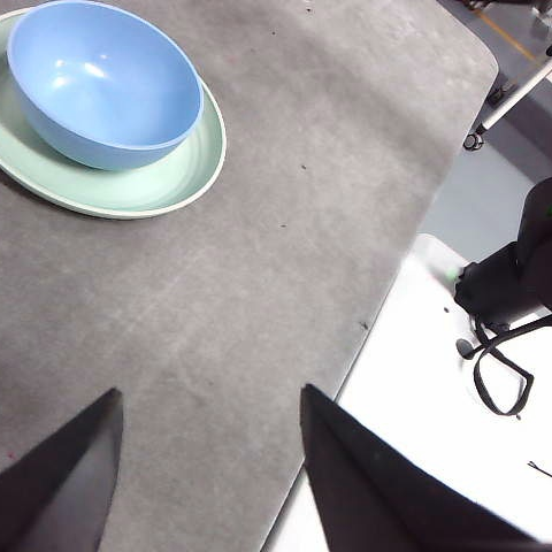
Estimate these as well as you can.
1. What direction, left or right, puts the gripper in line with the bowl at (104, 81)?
left
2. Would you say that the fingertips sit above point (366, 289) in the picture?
no
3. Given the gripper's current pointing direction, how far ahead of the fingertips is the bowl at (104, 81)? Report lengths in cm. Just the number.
34.7
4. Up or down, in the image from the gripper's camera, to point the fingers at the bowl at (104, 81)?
up
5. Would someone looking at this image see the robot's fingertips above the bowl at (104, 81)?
no
